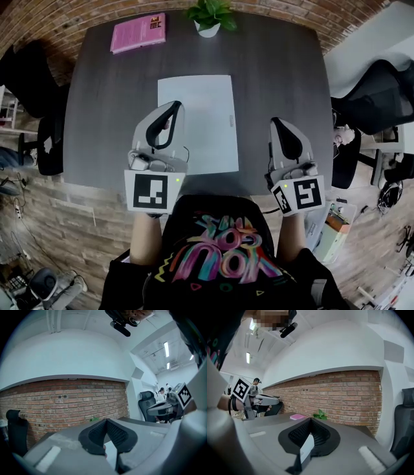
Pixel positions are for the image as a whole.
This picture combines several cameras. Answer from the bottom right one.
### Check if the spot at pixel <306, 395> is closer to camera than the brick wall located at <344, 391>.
Nope.

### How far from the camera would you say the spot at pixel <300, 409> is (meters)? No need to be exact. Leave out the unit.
0.86

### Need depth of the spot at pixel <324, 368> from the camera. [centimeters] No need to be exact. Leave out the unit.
57

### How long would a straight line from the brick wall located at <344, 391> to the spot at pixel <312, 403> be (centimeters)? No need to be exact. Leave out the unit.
47

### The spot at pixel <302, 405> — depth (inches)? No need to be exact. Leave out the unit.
33

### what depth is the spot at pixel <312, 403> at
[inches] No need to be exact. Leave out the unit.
30

